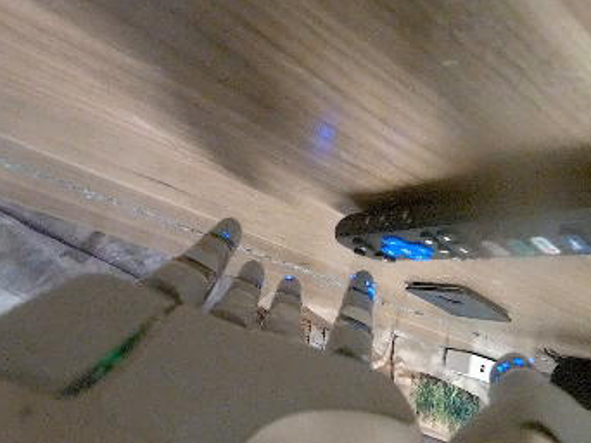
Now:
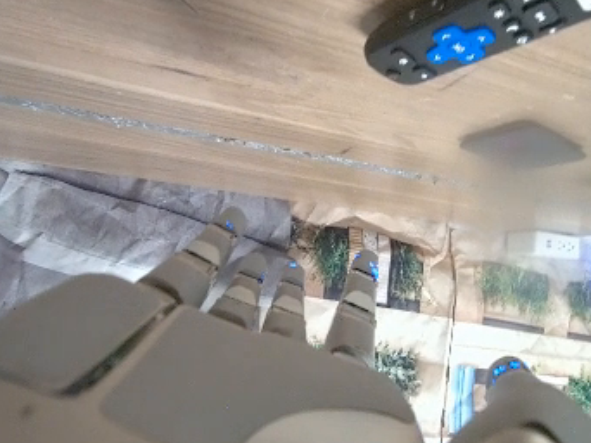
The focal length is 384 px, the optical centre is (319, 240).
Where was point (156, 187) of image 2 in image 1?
[112, 243]
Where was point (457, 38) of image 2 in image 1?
[402, 246]
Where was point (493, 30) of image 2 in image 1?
[430, 248]
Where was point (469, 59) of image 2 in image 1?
[416, 257]
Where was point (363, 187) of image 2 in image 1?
[317, 289]
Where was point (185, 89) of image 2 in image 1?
[163, 193]
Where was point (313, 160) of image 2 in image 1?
[273, 262]
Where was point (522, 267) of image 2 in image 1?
[457, 385]
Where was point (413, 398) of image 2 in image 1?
out of view
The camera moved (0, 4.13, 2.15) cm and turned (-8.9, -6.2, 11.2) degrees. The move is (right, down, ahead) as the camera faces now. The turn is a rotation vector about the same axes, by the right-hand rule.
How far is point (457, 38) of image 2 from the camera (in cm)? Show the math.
Match in image 1: (402, 246)
Lens distortion: small, but non-square pixels can throw off triangulation
Depth ~ 15.8 cm
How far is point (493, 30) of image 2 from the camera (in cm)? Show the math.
Match in image 1: (430, 248)
Lens distortion: small, but non-square pixels can throw off triangulation
Depth ~ 15.1 cm
